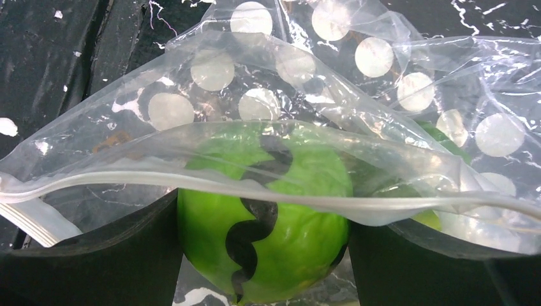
How much distance separates the camera from the green fruit located at 281,255 in centimetres? Tell me briefly.
About 9.7 cm.

How distant is the green fruit located at 281,255 from the spot at 64,67 in centimetres? Tell me briefly.
About 21.2 cm, straight-line.

The spot at 249,48 closer than 41 cm to the lens? (yes/no)
yes

In three-dimensional space, how far apart are the spot at 170,129 and the spot at 249,48 in centimetres? Tell me briefly.
Around 7.9 cm.

Camera-to-spot at 64,67 range in centimetres? Tell me briefly.
20.2 cm or so.

Please compute the straight-line distance between the spot at 279,51 and the spot at 339,124. Answer in centimetres. Answer in a sentence.
The distance is about 6.8 cm.

how far away is the spot at 339,124 from the camera in this shot
Answer in centimetres. Answer in a sentence.
I'd say 20.0 cm.

